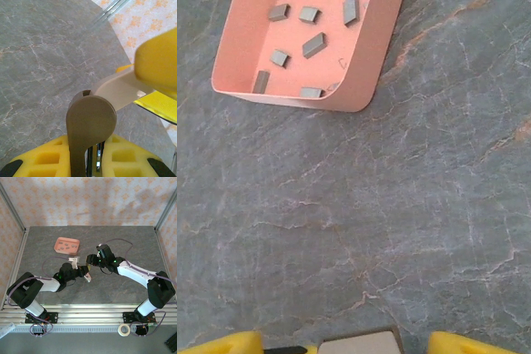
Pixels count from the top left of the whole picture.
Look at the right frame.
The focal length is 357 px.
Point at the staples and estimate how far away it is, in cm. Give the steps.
Position in the image: (314, 43)
Edge pixels: (303, 53), (325, 38)
Span in the image = √((325 − 303)² + (53 − 38)²) = 27 px
Real span ≈ 2.5 cm
Depth = focal length × real span / span in the image = 357 × 2.5 / 27 = 33.1 cm
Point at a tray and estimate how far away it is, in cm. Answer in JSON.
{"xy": [359, 73], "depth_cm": 25.5}
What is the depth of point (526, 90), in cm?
21.1
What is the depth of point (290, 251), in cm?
31.3
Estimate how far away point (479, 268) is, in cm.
21.3
